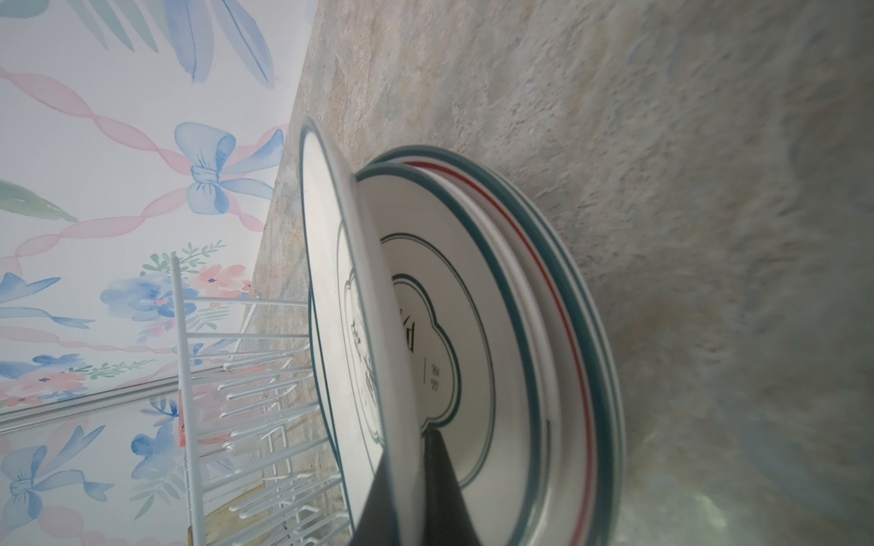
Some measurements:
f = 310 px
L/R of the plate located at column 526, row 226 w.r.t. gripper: Right.
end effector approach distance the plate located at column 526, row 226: 0.9 inches.
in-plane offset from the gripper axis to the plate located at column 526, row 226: 1.3 inches right / 2.3 inches up.
